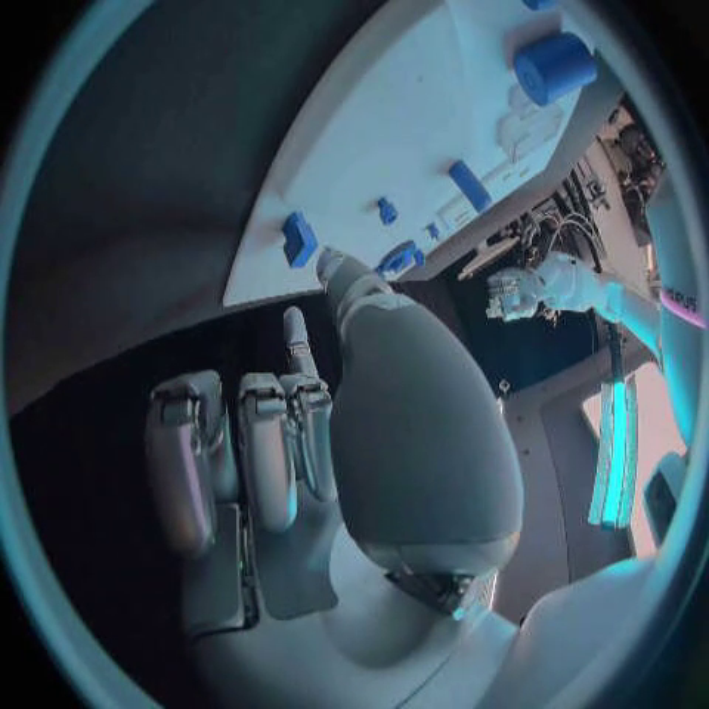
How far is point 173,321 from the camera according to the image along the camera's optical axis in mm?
136

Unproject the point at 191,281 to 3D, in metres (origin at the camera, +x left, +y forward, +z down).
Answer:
(0.118, 0.116, -0.044)

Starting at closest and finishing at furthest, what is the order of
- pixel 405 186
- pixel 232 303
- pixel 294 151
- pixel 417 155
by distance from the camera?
pixel 294 151 < pixel 417 155 < pixel 405 186 < pixel 232 303

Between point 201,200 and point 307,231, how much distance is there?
0.07 metres

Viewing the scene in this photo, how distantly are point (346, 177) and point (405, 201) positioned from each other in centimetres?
8.1

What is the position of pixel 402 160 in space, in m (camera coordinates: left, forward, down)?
(-0.033, 0.099, -0.098)

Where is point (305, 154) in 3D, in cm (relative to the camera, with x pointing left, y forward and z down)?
(2.1, 7.2, -7.4)

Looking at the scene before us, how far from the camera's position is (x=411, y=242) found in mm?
270

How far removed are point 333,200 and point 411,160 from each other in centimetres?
5.6

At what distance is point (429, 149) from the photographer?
3.83 inches

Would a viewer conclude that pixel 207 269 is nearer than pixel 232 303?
Yes

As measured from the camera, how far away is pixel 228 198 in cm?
8.4

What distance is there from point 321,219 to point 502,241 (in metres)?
1.74

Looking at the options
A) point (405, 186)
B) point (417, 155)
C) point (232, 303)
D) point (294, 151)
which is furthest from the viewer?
point (232, 303)

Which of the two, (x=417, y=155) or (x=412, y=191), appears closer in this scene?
(x=417, y=155)

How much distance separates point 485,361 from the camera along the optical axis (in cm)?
238.0

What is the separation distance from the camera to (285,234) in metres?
0.12

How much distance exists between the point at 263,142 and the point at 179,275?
0.304ft

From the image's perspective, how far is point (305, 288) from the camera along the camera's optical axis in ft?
0.79

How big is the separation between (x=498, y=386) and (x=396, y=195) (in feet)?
9.88

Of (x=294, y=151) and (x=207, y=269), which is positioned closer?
(x=294, y=151)

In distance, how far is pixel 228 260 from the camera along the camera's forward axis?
0.411 feet

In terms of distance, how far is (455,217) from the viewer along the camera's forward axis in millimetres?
246
